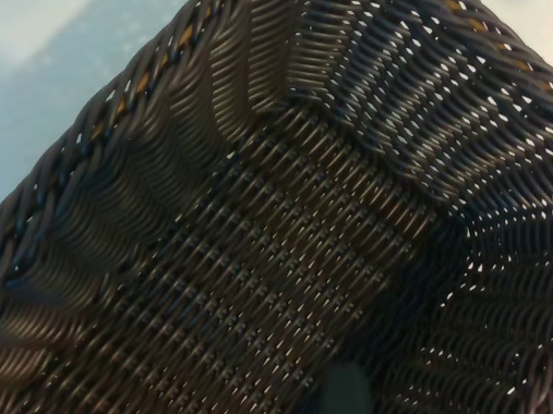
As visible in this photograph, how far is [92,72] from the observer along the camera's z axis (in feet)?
0.866

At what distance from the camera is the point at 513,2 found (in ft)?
1.056

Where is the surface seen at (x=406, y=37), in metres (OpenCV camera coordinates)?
(0.051, -0.067, 0.224)

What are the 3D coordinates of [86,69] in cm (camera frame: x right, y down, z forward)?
(-8.9, -6.4, 26.3)

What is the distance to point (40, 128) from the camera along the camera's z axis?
256 millimetres

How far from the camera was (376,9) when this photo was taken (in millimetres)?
221

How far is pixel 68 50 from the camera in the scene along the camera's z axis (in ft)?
0.859

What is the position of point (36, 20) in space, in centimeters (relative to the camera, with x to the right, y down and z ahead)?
(-11.0, -8.6, 25.9)

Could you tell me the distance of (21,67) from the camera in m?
0.256

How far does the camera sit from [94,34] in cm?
26.5

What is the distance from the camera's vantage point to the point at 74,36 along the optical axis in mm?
263

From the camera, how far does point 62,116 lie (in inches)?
10.19
